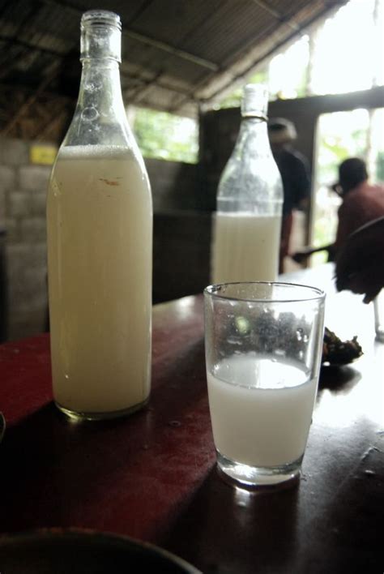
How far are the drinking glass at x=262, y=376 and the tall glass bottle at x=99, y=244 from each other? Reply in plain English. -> Estimated: 13.9 centimeters.
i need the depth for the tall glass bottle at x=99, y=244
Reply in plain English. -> Approximately 50.8 centimeters.
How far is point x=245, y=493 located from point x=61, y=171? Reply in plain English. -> Just about 24.3 centimeters.
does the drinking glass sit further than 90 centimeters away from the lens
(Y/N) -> N
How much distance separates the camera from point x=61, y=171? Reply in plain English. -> The depth is 51.2 centimeters.
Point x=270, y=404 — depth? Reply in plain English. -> About 47.6 centimeters.
